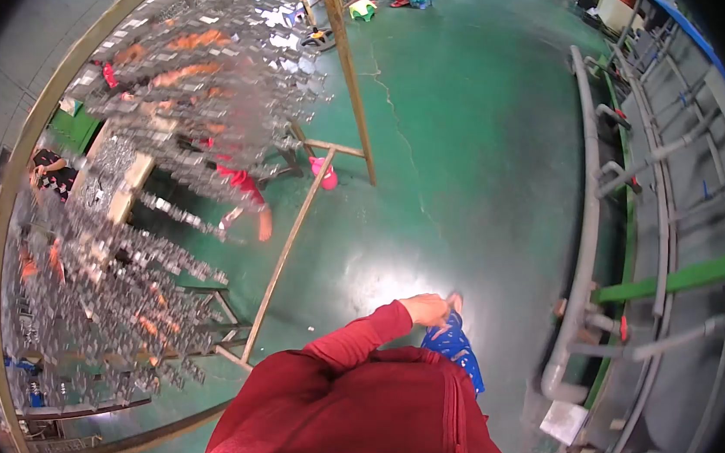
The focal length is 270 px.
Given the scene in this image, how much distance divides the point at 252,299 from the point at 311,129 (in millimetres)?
1178

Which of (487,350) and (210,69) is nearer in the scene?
(210,69)

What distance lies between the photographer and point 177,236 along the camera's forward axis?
157.1 cm

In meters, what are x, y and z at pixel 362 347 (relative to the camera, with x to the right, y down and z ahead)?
(0.000, 0.185, 0.380)

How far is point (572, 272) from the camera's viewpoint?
48.08 inches

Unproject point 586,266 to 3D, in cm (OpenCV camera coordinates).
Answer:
(124.3, 19.9, 107.0)

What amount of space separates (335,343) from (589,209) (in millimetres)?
1571

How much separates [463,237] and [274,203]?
3.765 ft

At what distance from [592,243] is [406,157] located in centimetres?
126.2

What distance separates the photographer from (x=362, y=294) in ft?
4.56

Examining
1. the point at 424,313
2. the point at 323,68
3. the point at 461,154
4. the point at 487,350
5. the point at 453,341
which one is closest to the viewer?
the point at 424,313

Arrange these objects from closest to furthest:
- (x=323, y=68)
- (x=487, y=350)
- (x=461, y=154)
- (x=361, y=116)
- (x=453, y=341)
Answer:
(x=453, y=341) → (x=361, y=116) → (x=487, y=350) → (x=461, y=154) → (x=323, y=68)

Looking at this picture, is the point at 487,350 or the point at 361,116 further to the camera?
the point at 487,350

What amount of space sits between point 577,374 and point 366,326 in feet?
4.97

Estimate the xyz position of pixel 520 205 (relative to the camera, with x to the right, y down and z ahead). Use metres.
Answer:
(0.963, -0.140, 1.417)

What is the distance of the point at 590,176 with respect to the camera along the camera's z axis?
117.2 cm

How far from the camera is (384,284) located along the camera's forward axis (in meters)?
1.39

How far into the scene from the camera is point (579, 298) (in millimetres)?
1028

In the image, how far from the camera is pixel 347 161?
161.7cm

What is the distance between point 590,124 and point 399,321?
2071 mm

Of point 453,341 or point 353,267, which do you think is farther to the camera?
point 353,267

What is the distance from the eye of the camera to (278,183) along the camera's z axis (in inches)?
65.90

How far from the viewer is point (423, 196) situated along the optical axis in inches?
60.49
